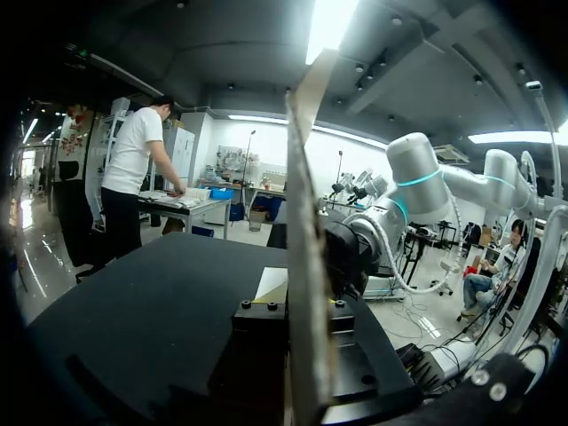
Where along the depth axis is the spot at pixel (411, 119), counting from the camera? Roughly 3.50 metres from the viewpoint.
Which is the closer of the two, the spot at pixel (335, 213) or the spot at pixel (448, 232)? The spot at pixel (335, 213), by the look of it.
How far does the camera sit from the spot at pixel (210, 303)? The depth is 0.33 metres.
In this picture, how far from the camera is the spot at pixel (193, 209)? Roughly 1.19 metres.
